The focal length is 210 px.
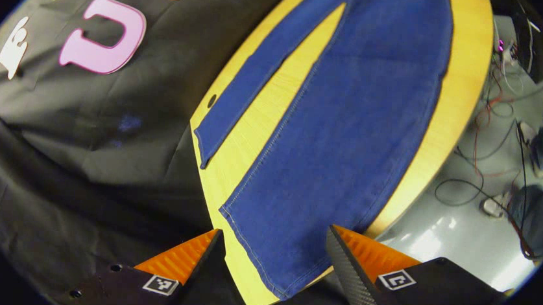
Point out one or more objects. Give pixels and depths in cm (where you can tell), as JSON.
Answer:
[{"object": "yellow wooden table", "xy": [464, 72]}, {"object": "dark blue denim jeans", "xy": [357, 110], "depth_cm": 20.9}]

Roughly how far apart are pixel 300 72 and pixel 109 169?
683 millimetres

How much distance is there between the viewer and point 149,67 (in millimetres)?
504

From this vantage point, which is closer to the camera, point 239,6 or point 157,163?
point 239,6

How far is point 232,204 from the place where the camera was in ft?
1.051

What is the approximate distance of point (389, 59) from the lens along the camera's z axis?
7.45 inches

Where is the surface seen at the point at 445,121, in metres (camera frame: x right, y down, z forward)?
(0.150, -0.029, 0.131)

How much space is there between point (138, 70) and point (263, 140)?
1.631 ft

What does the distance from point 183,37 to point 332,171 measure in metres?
0.609

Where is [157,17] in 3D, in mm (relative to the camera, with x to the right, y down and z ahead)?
(-337, -452, 417)

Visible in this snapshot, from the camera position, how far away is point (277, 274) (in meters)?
0.200

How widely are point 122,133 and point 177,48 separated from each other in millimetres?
353

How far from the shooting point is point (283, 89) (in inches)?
13.45

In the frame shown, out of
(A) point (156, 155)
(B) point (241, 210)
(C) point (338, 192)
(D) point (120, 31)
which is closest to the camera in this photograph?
(C) point (338, 192)

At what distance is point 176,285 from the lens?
0.065m

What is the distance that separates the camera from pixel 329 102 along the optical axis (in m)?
0.245

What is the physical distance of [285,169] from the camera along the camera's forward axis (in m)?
0.263

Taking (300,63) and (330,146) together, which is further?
(300,63)
